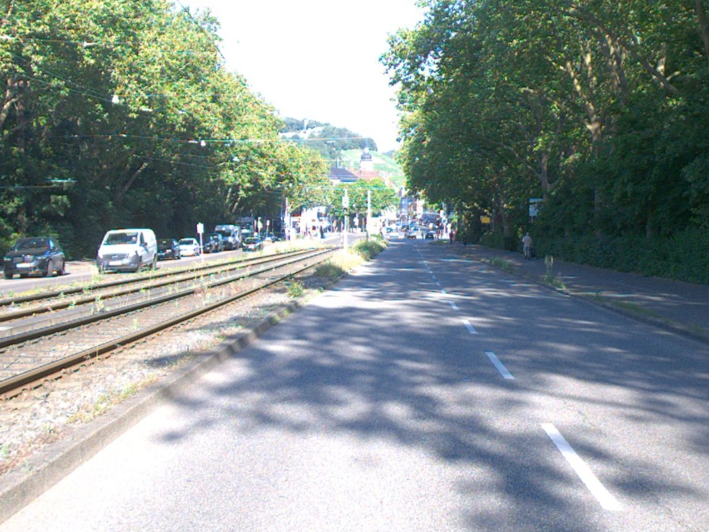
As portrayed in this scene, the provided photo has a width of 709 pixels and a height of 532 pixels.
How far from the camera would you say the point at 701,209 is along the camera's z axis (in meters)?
33.8

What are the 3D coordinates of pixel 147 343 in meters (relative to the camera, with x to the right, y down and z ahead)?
(-2.94, 1.06, 15.83)

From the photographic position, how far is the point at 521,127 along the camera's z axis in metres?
77.3

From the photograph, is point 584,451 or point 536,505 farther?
point 584,451

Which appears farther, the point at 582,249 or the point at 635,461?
the point at 582,249

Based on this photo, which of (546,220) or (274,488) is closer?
(274,488)

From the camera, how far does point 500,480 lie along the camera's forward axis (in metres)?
7.12

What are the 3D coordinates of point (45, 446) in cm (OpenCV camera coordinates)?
(-209, 116, 755)

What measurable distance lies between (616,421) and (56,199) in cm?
6030

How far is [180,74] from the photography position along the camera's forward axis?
78.2 metres

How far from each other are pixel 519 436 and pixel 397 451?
3.79ft

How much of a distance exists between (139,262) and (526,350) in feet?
119

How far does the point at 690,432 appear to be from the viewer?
29.6ft

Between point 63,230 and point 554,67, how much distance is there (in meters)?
33.5

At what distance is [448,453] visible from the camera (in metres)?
8.00

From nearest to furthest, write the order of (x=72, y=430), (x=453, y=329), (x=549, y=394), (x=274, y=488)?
(x=274, y=488) < (x=72, y=430) < (x=549, y=394) < (x=453, y=329)

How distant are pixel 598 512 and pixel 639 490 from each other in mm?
648

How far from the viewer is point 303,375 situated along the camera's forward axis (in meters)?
12.7

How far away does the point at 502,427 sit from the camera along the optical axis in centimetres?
914

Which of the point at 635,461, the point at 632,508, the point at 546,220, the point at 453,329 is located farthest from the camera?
the point at 546,220

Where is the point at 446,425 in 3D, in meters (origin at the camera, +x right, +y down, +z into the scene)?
(0.78, 1.29, 9.29)

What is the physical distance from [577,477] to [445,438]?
174 cm

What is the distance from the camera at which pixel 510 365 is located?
13.7m
